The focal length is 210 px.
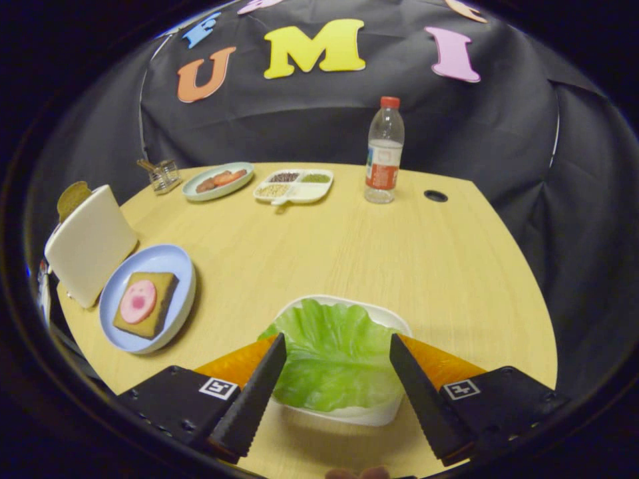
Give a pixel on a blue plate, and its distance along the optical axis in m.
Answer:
(181, 267), 0.279 m

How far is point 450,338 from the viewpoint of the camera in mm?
172

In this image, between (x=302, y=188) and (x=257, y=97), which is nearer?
(x=302, y=188)

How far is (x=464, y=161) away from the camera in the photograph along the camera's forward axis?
575 millimetres

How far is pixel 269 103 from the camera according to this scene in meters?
0.596

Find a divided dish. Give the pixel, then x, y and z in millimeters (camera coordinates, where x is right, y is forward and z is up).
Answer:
(293,185), at (-60, 460, 137)

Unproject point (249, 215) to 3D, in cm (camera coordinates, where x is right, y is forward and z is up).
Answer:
(-13.7, 40.4, 5.3)

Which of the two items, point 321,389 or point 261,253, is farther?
point 261,253

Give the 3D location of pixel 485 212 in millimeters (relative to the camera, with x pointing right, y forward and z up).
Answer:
(355, 358, 71)

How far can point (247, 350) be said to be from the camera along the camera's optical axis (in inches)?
4.45

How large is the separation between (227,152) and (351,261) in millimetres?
765

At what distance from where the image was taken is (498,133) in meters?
0.436

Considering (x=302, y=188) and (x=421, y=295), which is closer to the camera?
(x=421, y=295)

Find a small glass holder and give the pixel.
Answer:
(163,175)

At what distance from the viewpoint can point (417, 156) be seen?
2.034 feet

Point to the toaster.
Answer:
(90, 243)

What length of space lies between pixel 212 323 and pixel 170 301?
8.1 centimetres

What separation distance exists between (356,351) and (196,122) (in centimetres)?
102.8

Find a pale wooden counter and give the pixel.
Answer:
(341, 253)

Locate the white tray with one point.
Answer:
(375, 413)

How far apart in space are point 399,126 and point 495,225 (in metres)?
0.289

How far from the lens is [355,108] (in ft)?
1.836

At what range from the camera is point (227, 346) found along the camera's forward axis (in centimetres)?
19.1
